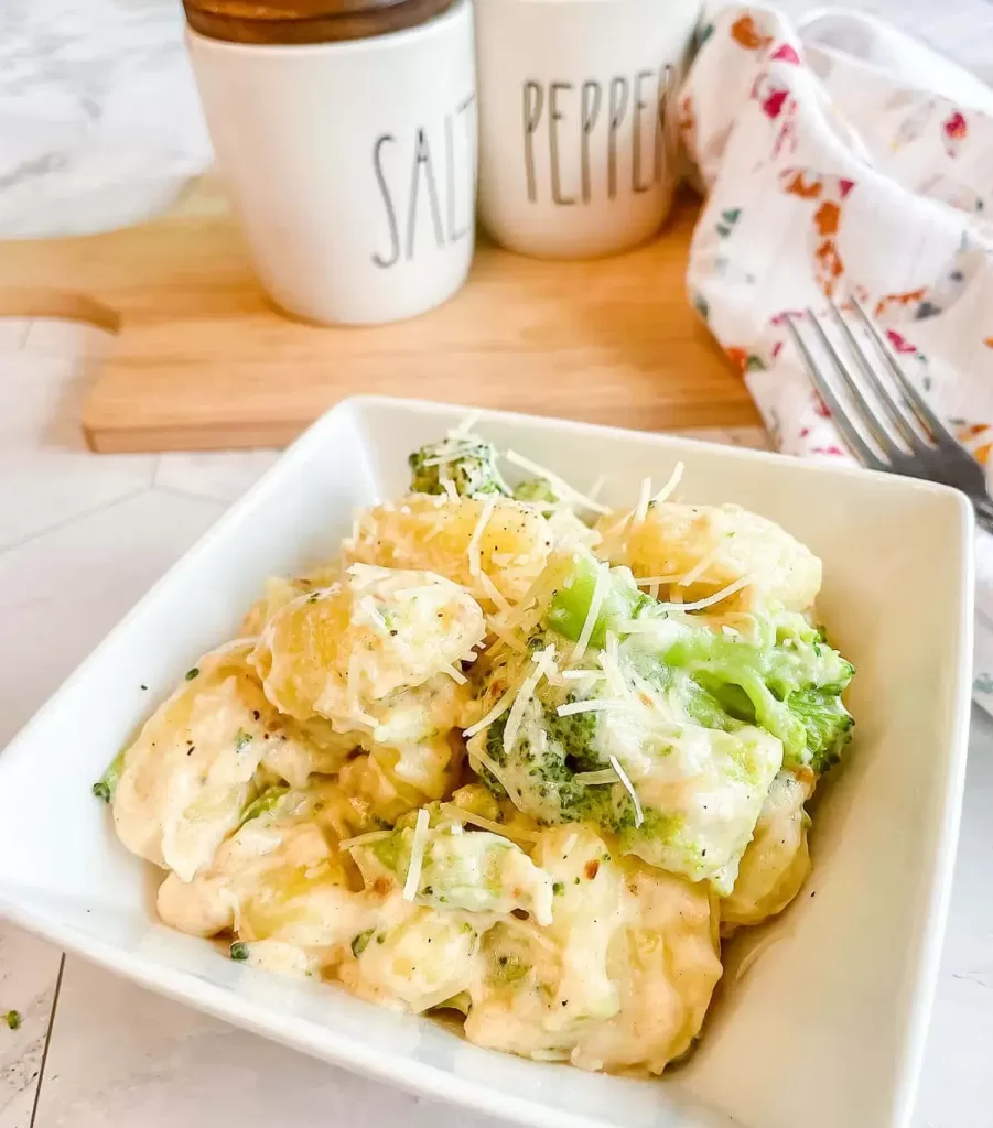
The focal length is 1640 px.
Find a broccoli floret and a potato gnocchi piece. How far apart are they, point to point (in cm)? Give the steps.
Broccoli floret: pixel (776, 686), depth: about 25.2 cm
Potato gnocchi piece: pixel (601, 964), depth: about 23.6 cm
Difference across the image: about 4.8 cm
Depth difference = 25.2 - 23.6 = 1.6 cm
Total distance = sqrt(difference across the image^2 + depth difference^2) = sqrt(4.8^2 + 1.6^2) = 5.1 cm
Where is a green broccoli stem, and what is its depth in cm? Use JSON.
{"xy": [582, 598], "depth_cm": 24.4}
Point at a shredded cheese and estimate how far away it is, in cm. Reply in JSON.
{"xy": [526, 696], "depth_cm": 24.1}
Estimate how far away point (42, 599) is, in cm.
36.8
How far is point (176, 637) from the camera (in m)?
0.279
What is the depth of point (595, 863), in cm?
23.8
